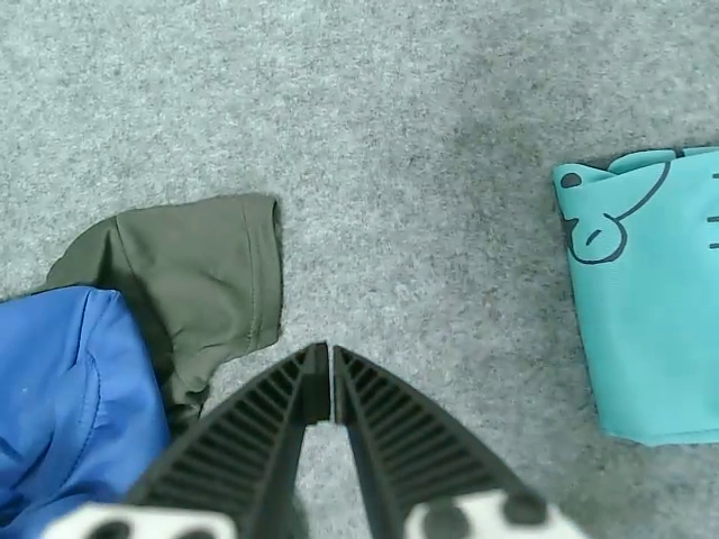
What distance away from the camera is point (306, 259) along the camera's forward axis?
0.280 m

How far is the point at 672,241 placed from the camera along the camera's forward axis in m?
0.250

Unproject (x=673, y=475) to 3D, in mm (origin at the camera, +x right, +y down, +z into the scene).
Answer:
(174, 113, 275)

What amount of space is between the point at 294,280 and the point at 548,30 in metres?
0.182

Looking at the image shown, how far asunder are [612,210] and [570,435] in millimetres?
120

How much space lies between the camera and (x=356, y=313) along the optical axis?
278 mm

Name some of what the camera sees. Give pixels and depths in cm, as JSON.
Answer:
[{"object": "crumpled olive shirt", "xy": [192, 271], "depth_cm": 28.1}, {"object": "teal shirt", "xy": [652, 292], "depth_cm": 25.3}, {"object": "blue shirt", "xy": [56, 405], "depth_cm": 26.2}]

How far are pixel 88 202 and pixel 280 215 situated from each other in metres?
0.115

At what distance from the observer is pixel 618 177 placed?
253mm

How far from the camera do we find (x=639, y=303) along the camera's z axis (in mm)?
254

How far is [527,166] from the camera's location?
0.268 meters

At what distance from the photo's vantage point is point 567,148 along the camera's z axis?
0.874 feet

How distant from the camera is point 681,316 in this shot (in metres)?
0.251

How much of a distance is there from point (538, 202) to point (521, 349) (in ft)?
0.257

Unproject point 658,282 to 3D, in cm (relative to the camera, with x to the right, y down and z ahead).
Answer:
(15.2, 0.8, 25.2)
